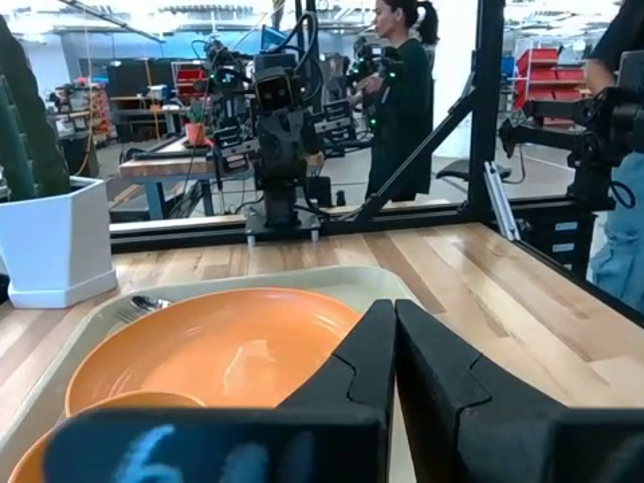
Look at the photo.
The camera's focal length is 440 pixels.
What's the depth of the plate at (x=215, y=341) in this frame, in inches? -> I'd say 17.6 in.
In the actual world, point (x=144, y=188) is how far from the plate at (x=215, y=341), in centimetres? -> Looks like 160.1 cm.
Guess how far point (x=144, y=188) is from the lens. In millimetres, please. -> I'd estimate 1881 mm.
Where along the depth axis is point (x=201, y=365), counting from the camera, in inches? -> Its depth is about 16.5 in.
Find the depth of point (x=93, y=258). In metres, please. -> The camera is 0.591 m from point (x=93, y=258).
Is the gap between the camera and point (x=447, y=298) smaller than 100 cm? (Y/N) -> Y
